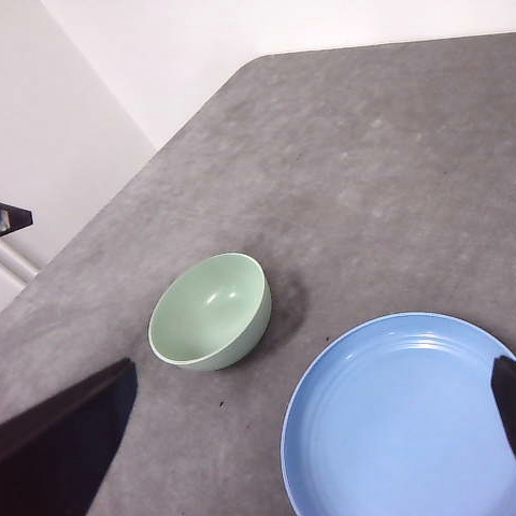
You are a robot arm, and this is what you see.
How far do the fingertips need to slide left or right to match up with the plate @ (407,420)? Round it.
Right by 3 inches.
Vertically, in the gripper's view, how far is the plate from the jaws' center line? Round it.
Down by 8 inches.
